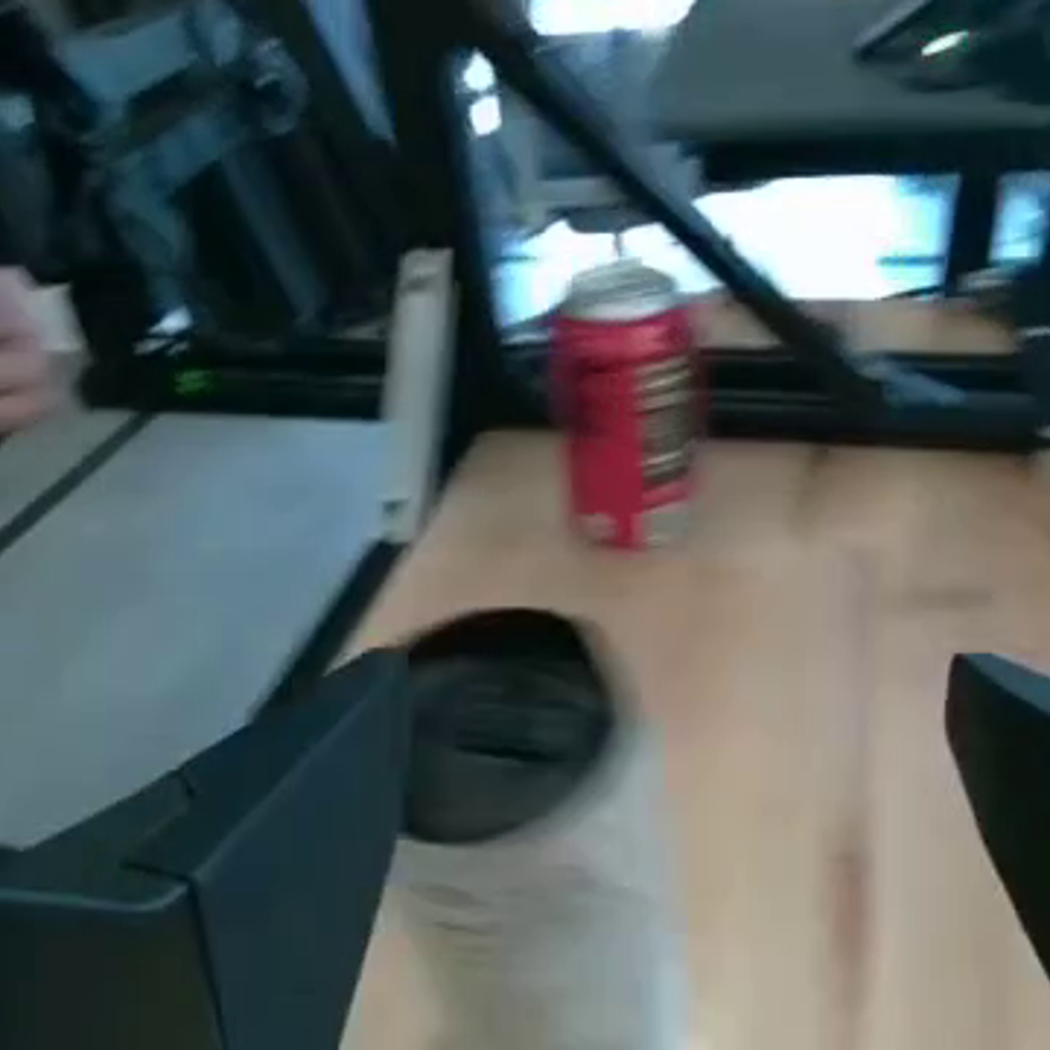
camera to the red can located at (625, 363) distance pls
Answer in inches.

15.1

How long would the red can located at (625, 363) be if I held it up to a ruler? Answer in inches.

5.0

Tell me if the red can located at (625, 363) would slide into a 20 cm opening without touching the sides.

yep

